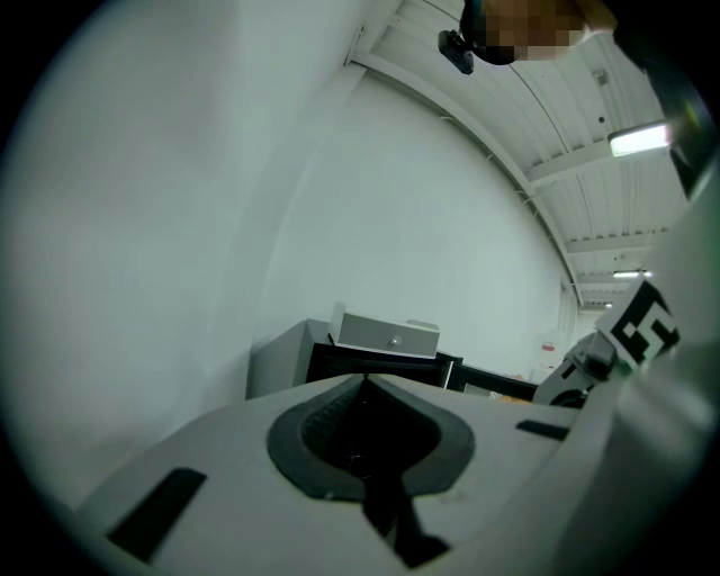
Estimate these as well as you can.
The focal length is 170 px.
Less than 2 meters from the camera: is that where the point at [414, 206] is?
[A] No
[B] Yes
B
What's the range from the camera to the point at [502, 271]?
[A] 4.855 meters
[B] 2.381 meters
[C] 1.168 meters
C
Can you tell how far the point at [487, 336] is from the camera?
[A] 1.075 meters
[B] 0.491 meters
A
